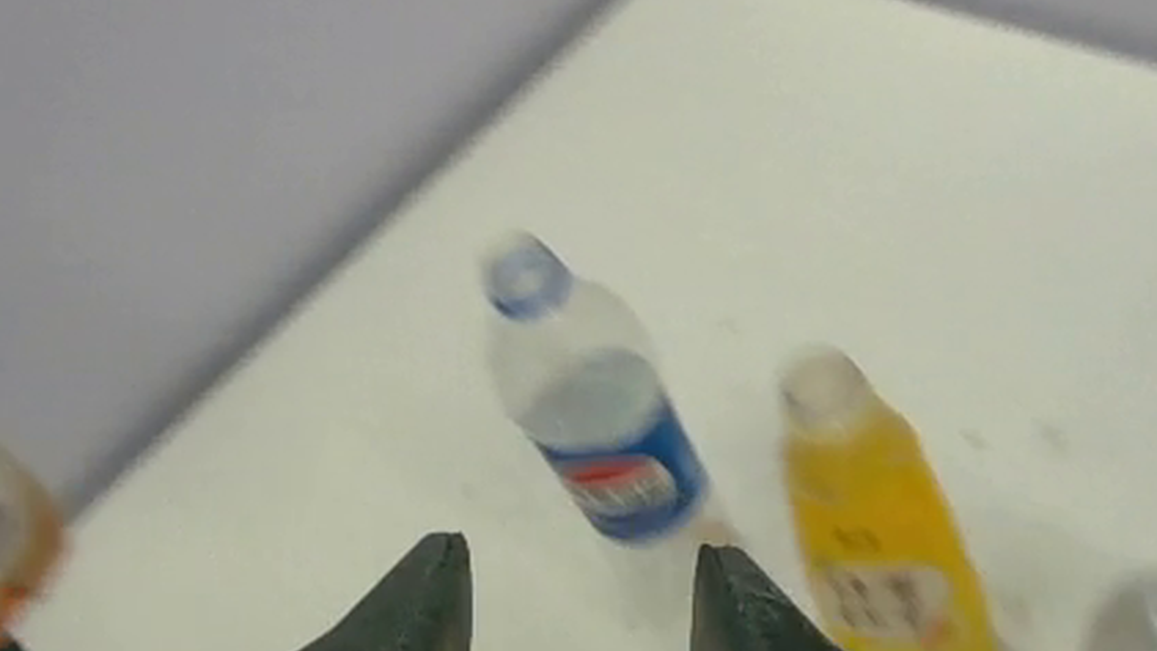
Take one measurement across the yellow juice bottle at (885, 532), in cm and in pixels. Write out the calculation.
Physical size: about 5.4 cm
Edges: (806, 565), (946, 508)
Size in the image = sqrt((946 - 806)^2 + (565 - 508)^2) = 151 px
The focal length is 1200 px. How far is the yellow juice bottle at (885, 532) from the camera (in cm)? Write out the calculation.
Depth = focal length * physical size / size in the image = 1200 * 5.4 / 151 = 42.9 cm
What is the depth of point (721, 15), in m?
0.870
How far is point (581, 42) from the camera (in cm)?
90.7
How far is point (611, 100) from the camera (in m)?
0.855
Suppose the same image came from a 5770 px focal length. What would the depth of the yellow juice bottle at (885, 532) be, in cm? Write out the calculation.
Depth = focal length * physical size / size in the image = 5770 * 5.4 / 151 = 206.3 cm
